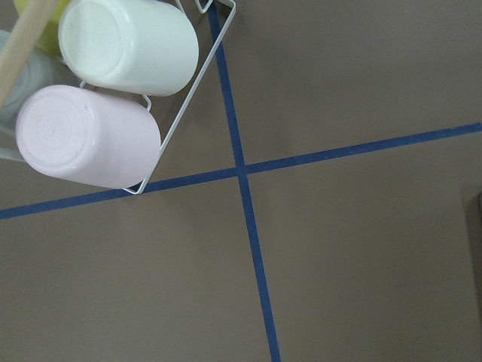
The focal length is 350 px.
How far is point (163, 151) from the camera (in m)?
0.377
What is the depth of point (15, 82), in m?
0.211
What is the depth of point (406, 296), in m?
0.380
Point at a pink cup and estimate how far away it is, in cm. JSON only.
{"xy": [84, 136], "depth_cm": 21.4}
